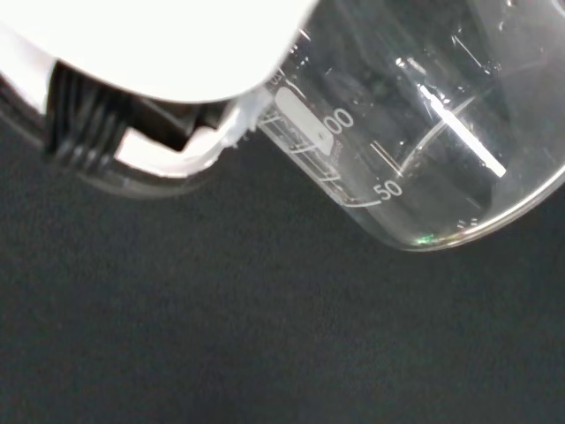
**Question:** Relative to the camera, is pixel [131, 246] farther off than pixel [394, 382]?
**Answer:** no

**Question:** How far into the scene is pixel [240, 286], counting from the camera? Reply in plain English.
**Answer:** The depth of pixel [240, 286] is 29cm.

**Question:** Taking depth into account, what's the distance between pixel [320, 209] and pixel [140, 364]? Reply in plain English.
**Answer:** The real-world distance between pixel [320, 209] and pixel [140, 364] is approximately 12cm.

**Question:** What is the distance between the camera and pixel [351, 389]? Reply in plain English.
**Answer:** Pixel [351, 389] has a depth from the camera of 32cm.

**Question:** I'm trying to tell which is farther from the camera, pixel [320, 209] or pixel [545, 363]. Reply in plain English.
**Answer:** In terms of distance to the camera, between pixel [320, 209] and pixel [545, 363] the larger belongs to pixel [545, 363].

